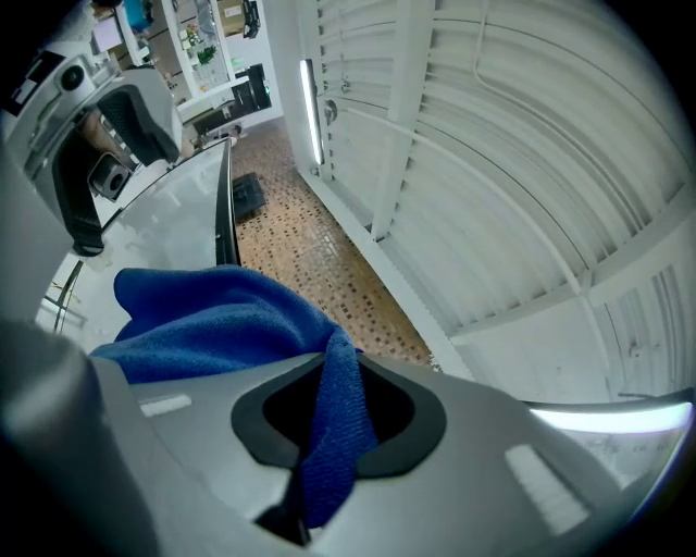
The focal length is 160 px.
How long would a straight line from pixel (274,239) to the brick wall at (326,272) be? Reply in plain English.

About 2.8 feet apart.

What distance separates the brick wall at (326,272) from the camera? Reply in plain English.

Estimated at 5.8 feet.

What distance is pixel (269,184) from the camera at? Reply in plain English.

8.5 feet from the camera.

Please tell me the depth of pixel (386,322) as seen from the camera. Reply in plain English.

Roughly 5.0 feet.

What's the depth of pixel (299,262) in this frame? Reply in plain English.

I'd say 6.0 feet.

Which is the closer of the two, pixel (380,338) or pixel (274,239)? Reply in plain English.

Pretty sure it's pixel (380,338).

